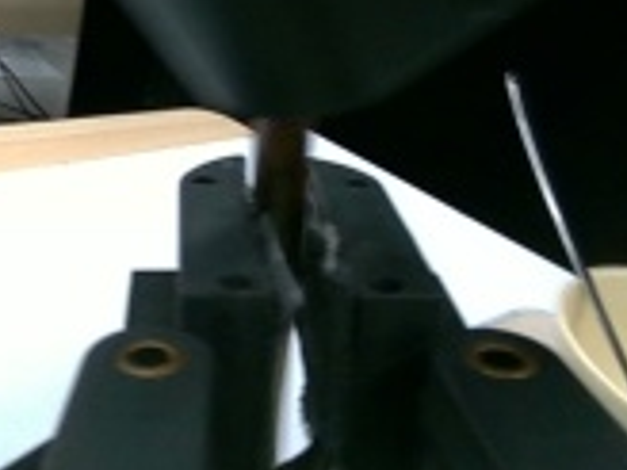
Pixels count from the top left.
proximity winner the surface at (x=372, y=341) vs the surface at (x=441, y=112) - the surface at (x=372, y=341)
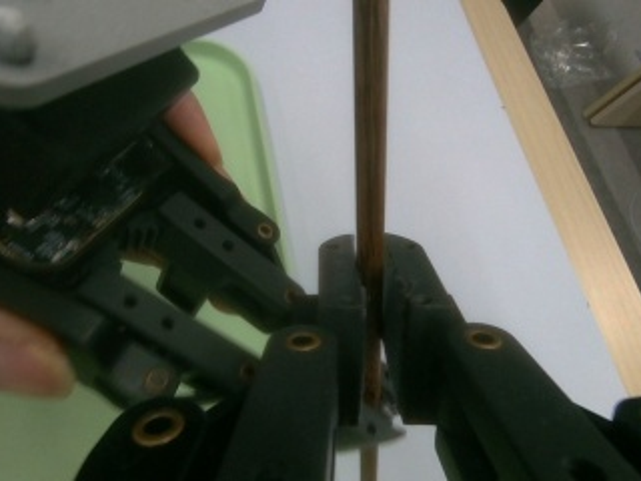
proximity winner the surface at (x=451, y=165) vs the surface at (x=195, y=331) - the surface at (x=195, y=331)
